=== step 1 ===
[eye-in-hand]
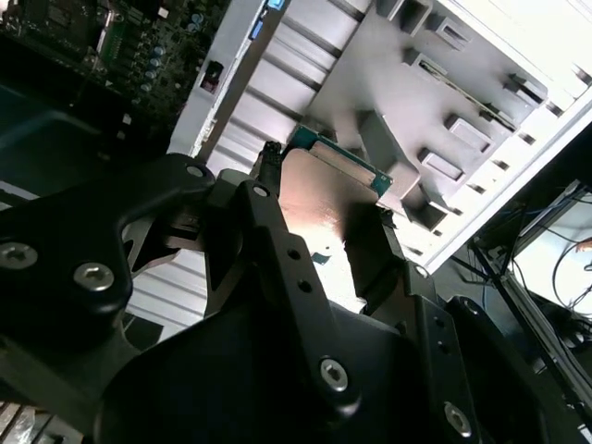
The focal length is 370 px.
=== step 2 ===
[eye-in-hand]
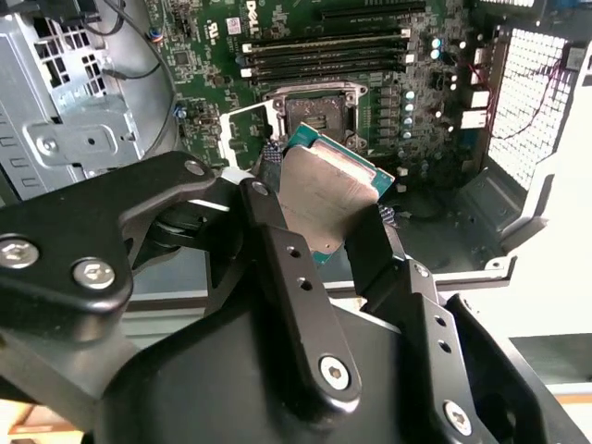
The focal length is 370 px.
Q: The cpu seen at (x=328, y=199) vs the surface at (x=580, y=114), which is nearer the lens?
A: The cpu seen at (x=328, y=199).
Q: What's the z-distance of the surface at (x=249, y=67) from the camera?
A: 33.6 centimetres.
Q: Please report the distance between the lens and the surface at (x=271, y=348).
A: 7.0 centimetres.
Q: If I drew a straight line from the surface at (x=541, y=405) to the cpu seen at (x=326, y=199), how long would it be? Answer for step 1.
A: 9.2 centimetres.
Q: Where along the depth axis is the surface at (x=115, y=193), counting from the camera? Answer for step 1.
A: 8.3 centimetres.
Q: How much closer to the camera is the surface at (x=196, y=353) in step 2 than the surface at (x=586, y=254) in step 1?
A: 136.6 centimetres.
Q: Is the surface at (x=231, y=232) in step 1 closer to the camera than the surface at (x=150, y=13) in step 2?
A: Yes.
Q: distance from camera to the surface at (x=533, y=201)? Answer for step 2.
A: 27.2 centimetres.
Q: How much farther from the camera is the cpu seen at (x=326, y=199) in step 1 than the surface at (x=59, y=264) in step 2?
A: 8.6 centimetres.
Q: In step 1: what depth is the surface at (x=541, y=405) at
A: 8.4 centimetres.
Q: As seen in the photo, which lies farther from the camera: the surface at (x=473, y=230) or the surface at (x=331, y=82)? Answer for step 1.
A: The surface at (x=473, y=230).
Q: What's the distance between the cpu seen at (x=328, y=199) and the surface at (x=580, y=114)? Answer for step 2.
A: 18.9 centimetres.
